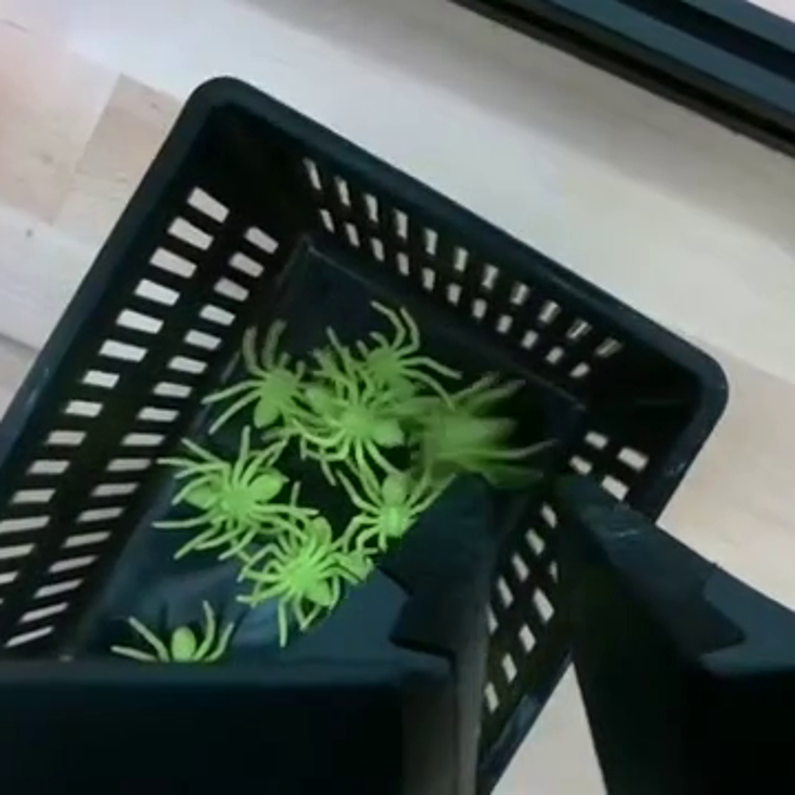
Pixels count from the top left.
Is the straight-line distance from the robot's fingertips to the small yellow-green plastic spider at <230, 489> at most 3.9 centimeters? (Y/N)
N
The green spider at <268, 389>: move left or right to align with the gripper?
Right
